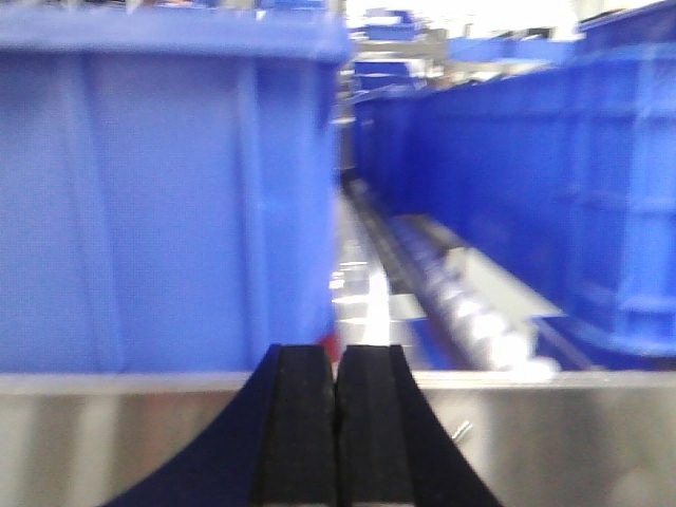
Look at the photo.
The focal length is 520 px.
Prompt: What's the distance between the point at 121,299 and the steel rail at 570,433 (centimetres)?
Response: 19.9 cm

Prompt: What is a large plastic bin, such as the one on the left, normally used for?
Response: It is normally used for storing or transporting items.

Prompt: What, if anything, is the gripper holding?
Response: Nothing.

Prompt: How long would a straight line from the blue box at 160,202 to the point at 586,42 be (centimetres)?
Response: 102.9 cm

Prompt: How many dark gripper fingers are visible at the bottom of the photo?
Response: There are two dark gripper fingers visible.

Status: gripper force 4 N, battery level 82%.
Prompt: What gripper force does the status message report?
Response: The reported gripper force is 4 N.

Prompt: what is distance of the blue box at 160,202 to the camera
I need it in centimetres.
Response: 21.4 cm

